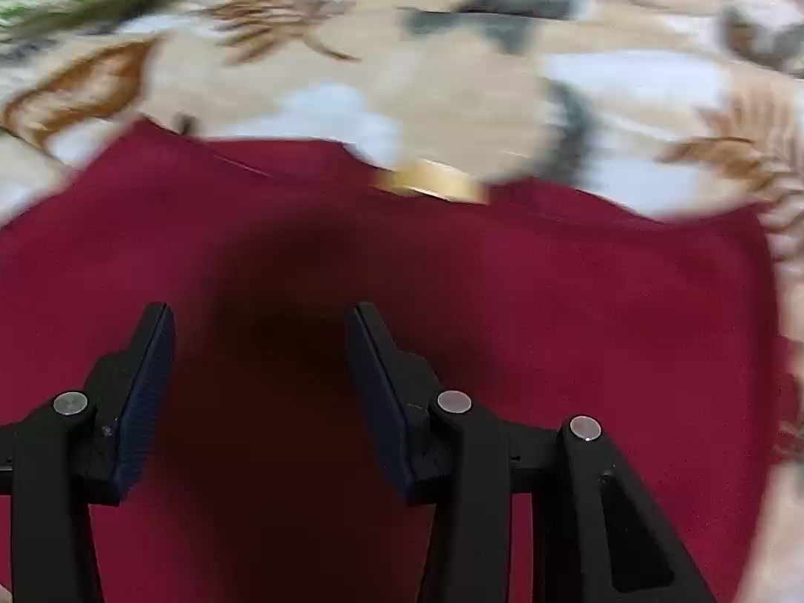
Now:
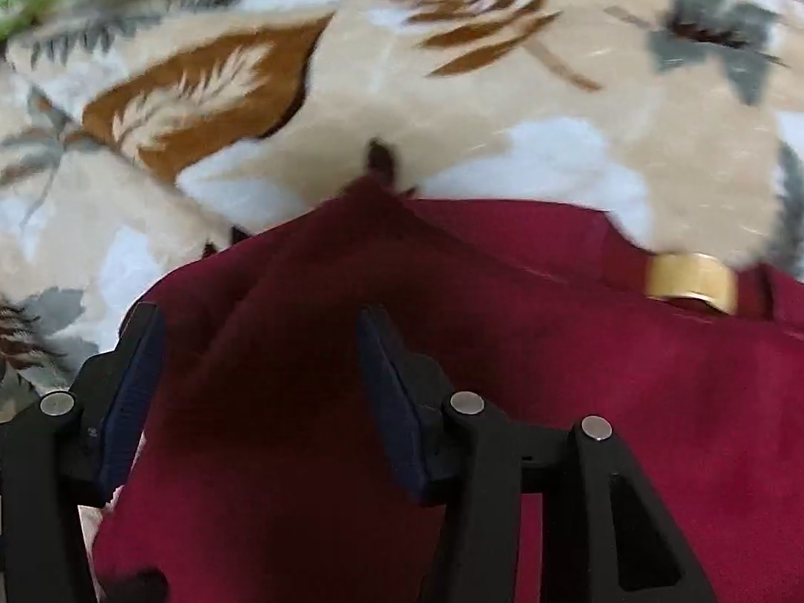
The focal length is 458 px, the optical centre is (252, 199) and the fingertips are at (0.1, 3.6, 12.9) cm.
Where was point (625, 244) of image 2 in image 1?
[359, 163]
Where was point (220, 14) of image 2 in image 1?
[102, 37]
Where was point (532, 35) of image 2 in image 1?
[307, 28]
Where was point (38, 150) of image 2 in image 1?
out of view
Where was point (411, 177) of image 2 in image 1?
[202, 134]
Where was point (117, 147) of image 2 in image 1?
[18, 133]
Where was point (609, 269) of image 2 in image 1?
[337, 178]
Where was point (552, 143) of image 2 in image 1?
[315, 102]
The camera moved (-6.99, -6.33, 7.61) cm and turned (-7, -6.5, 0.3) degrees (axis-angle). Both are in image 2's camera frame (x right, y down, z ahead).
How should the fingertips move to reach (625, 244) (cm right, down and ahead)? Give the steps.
Match in image 1: (359, 163)
Lens distortion: too large to triangulate
Depth ~ 13.8 cm
Right of the camera ~ 15.0 cm
Down from the camera ~ 1.8 cm
Offset = (right, down, depth) - fingertips = (15.0, 1.8, 13.8) - (0.1, 3.6, 12.9) = (14.9, -1.8, 0.9) cm
Would closing now pinch that exact spot? no
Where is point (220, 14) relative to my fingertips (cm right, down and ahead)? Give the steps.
Match in image 1: (102, 37)
Lens distortion: too large to triangulate
Depth ~ 28.0 cm
Right of the camera ~ -2.1 cm
Down from the camera ~ -12.1 cm
Offset = (right, down, depth) - fingertips = (-2.1, -12.1, 28.0) - (0.1, 3.6, 12.9) = (-2.2, -15.7, 15.1) cm
Would closing now pinch that exact spot? no
